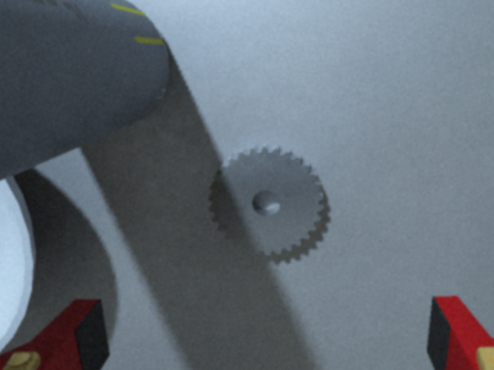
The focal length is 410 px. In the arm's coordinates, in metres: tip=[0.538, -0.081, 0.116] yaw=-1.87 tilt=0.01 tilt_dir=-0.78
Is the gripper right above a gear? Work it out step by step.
Gear: pixel (259, 220)
Going straight down, the gripper lands at: (276, 249)
Error right in the picture ≈ -0.007 m
Error up in the picture ≈ 0.019 m
Picture right, in the arm's axes = (cos(yaw), sin(yaw)) = (cos(-1.87), sin(-1.87)) = (-0.295, -0.956)
Picture up, in the arm's axes = (-sin(yaw), cos(yaw)) = (0.956, -0.295)
Move = error right × picture right + error up × picture up = -0.007 × (-0.295, -0.956) + 0.019 × (0.956, -0.295) = (0.020, 0.001) m
New position = tip + move = (0.538, -0.081) + (0.020, 0.001) = (0.558, -0.080) m
Distance to move = √(0.020² + 0.001²) = 0.02002 m
Lined up (within 0.02 m)? 0.02002 ≥ 0.02, so no
